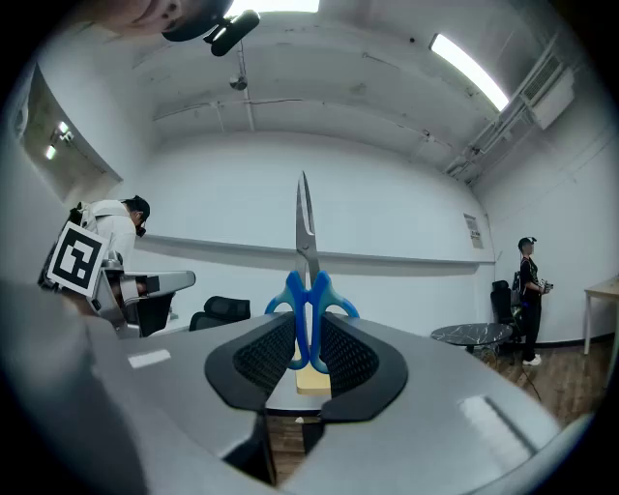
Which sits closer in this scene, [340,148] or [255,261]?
[255,261]

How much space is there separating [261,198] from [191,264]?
92.5 cm

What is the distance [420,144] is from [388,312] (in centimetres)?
222.3

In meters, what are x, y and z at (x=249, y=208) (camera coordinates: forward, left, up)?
(1.233, 0.545, 0.311)

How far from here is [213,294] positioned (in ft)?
3.625

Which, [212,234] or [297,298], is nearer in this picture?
[297,298]

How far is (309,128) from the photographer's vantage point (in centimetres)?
163.2

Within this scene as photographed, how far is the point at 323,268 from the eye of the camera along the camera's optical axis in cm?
128.0

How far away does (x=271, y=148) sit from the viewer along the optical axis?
1.526 meters

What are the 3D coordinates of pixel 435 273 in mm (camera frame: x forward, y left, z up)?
(1373, -1466, -352)

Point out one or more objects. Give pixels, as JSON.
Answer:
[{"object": "closed steel blades", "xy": [307, 227]}]

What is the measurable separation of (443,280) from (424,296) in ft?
1.314

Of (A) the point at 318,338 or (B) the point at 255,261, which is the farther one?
(B) the point at 255,261

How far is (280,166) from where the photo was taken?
1.430 m

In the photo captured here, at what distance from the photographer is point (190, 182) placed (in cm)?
128.7

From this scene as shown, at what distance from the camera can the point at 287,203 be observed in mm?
1280

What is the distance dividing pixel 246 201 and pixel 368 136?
1.795 metres

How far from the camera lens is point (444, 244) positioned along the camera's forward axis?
1.332 m
